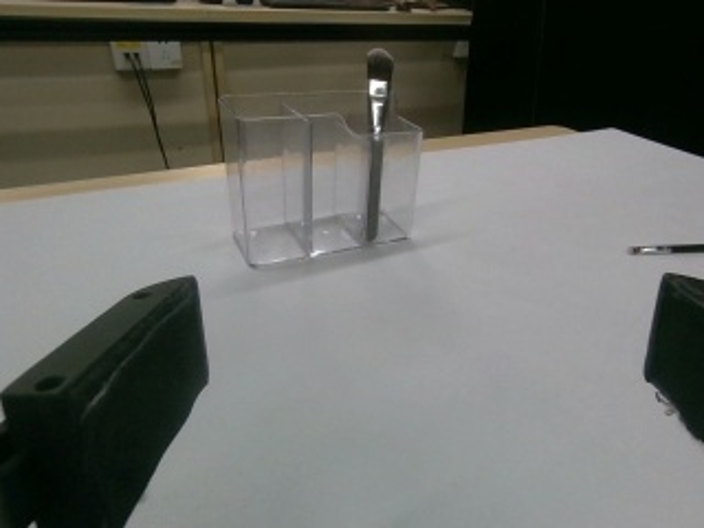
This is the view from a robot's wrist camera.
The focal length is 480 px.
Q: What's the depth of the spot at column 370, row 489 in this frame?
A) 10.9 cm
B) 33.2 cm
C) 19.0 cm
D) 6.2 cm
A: C
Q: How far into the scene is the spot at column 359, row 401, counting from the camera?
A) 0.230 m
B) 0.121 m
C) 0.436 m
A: A
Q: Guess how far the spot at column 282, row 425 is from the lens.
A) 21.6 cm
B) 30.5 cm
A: A
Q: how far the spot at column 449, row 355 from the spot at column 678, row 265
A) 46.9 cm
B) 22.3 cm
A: B
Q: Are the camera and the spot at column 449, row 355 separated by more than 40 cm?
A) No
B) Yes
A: A
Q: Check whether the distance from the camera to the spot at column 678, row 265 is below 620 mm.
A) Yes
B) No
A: A
